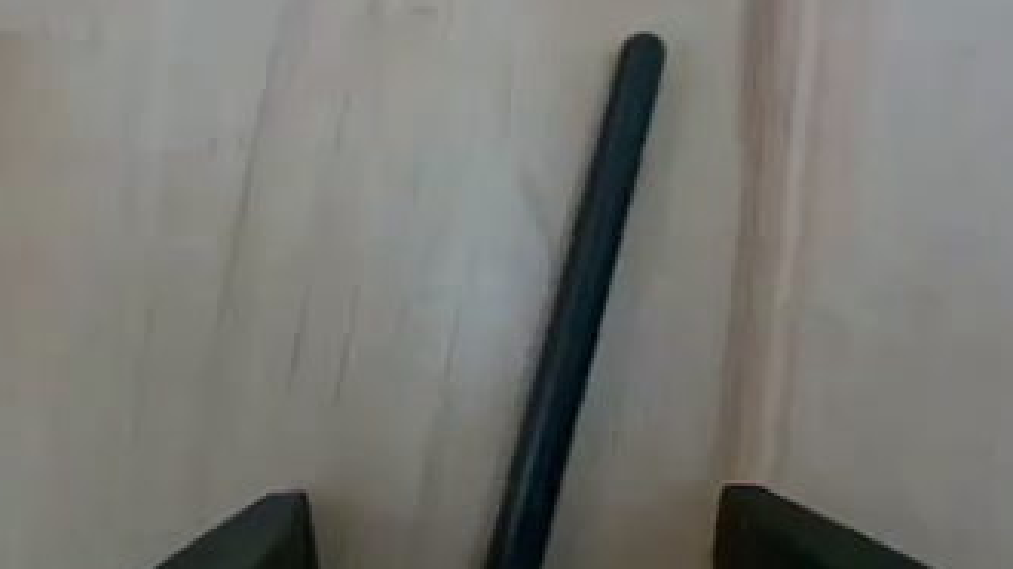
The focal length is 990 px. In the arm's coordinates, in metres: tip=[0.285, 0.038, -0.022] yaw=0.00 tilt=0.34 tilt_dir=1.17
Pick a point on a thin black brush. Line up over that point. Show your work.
Thin black brush: at (552, 396)
Where the gripper would land: (513, 528)
Offset right in the picture ≈ 0.003 m
Offset up in the picture ≈ 0.015 m
Picture right, in the arm's axes = (cos(yaw), sin(yaw)) = (cos(0.00), sin(0.00)) = (1.000, 0.000)
Picture up, in the arm's axes = (-sin(yaw), cos(yaw)) = (0.000, 1.000)
Move = offset right × picture right + offset up × picture up = 0.003 × (1.000, 0.000) + 0.015 × (0.000, 1.000) = (0.003, 0.015) m
Goal = tip + move = (0.285, 0.038) + (0.003, 0.015) = (0.288, 0.053) m
Distance to move = √(0.003² + 0.015²) = 0.015 m
Lined up already (within 0.02 m)? 0.015 < 0.02, so yes
